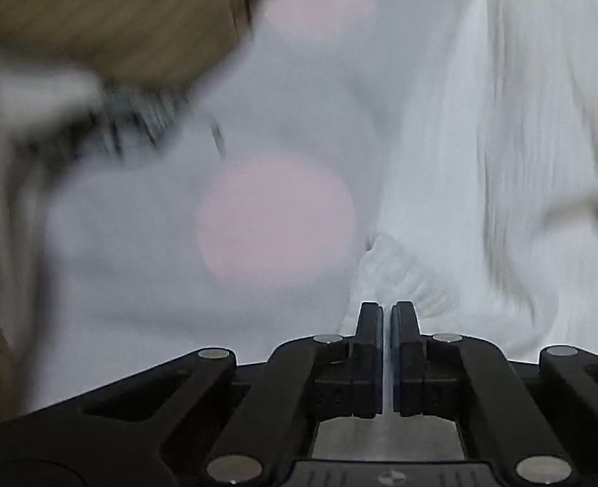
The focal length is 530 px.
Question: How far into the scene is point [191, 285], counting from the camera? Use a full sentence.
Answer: Relative to the camera, point [191, 285] sits at a depth of 24.1 centimeters.

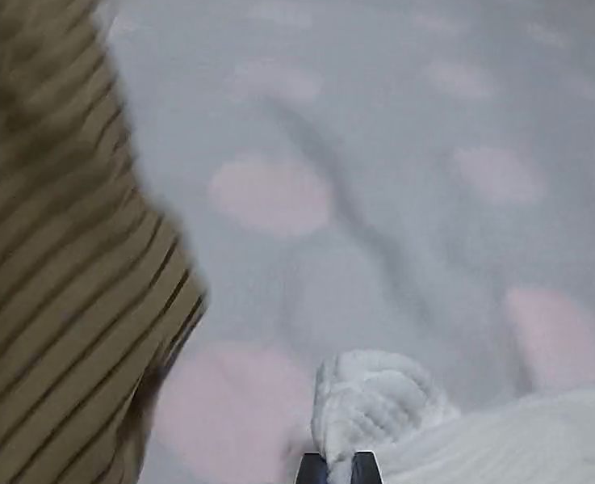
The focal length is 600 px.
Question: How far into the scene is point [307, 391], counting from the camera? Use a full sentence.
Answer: Relative to the camera, point [307, 391] sits at a depth of 25.0 centimeters.

